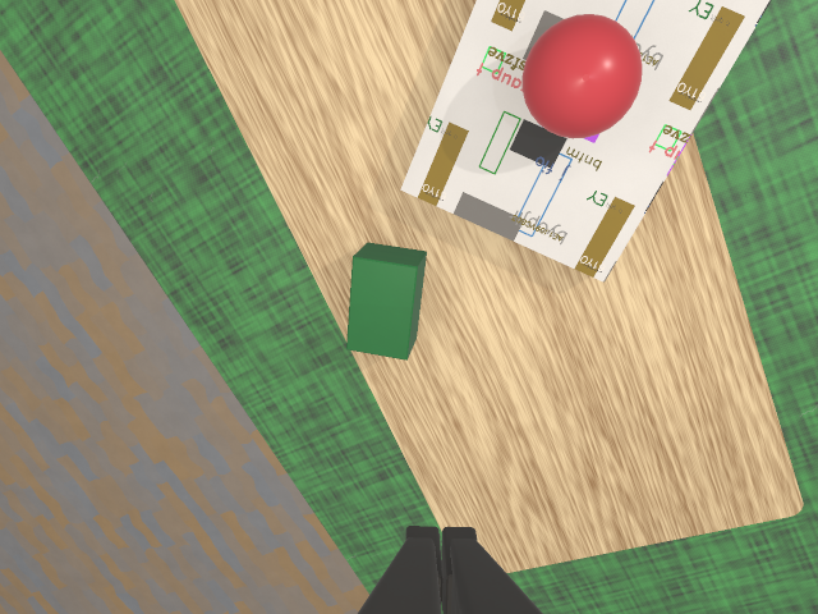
Query: With 40 cm more along my pointing direction, would I still be short of the book located at (561, 177)? Yes or no?
Result: No.
Query: Are the jaws nearer point (280, 212) or the block located at (385, 299)?
Result: block located at (385, 299)
Query: How far to the side of the end effector does the ball located at (582, 76) lie, in centimetres?
Result: 6.7 to the right
Query: How far is point (603, 5) from where the fingertips are, in centimetres?
Result: 27.6
Query: How far is it, along the gripper's heading, from the fingertips to the ball located at (582, 76), in centimetres?
Result: 12.0
